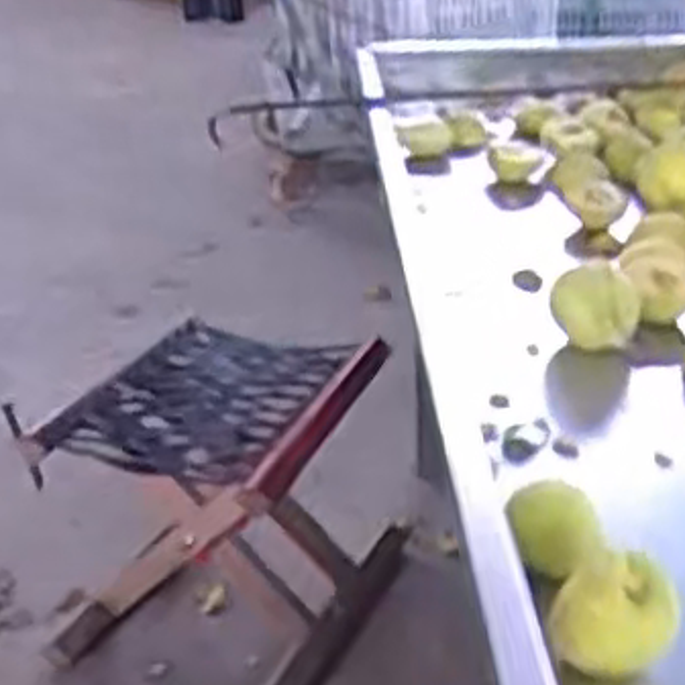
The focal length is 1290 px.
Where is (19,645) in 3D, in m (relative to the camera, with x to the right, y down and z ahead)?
(-0.292, 0.276, 1.185)

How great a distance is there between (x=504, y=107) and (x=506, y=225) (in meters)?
0.27

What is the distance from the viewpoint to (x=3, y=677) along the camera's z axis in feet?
3.79

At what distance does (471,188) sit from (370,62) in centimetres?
34.2

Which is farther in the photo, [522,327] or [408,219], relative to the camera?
[408,219]

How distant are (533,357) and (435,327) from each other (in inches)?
3.04

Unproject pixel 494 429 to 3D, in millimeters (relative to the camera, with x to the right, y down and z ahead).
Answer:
(92, 52, 770)

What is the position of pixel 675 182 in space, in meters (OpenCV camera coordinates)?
(0.271, -0.130, 1.036)

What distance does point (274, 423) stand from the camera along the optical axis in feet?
3.59

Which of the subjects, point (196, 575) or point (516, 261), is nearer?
point (516, 261)

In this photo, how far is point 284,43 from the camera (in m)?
2.38

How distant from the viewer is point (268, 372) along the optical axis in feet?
3.86

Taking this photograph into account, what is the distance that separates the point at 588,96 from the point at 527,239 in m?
0.34

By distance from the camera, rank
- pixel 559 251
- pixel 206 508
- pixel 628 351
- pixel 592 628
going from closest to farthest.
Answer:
pixel 592 628, pixel 628 351, pixel 559 251, pixel 206 508

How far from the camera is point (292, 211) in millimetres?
2090

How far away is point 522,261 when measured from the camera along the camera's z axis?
3.331ft

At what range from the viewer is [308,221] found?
2.06 m

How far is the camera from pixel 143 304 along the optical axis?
1.89 meters

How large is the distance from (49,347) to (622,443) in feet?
3.89

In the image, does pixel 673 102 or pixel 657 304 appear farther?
pixel 673 102

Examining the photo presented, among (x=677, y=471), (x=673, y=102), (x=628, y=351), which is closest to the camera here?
(x=677, y=471)

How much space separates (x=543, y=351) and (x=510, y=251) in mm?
180

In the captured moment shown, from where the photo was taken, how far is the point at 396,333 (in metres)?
1.78
